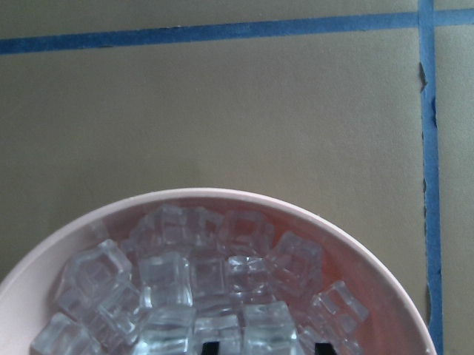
Can the hand, opened 1 centimetre, get around the ice near column 165, row 273?
No.
Quick one: depth of the ice near column 165, row 273? Give it in centimetres.
17.8
